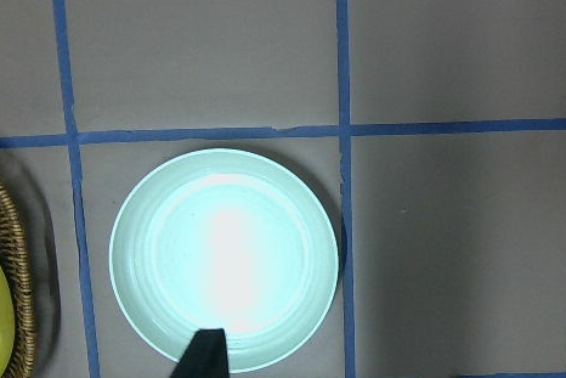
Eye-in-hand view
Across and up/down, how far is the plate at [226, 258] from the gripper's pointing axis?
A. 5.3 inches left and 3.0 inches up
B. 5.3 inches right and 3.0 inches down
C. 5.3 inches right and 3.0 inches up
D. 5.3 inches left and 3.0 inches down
D
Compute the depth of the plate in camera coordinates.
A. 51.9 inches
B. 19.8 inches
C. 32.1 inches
B
